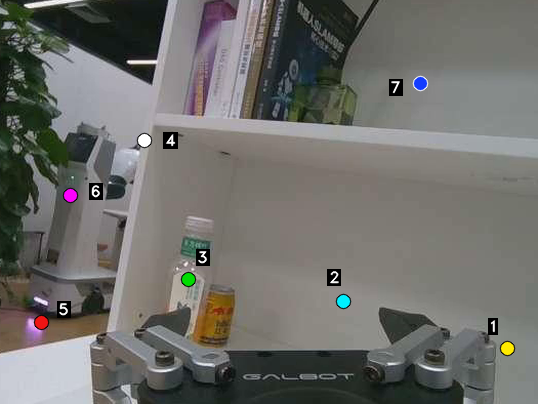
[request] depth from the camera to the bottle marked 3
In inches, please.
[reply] 22.1
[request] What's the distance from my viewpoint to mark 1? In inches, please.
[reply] 22.5
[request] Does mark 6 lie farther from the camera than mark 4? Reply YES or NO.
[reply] YES
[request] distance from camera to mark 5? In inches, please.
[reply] 99.4
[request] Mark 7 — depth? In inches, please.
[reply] 26.4
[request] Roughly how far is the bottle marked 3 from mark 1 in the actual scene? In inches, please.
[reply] 18.4
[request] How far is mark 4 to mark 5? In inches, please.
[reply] 96.6
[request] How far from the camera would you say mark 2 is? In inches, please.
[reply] 27.0
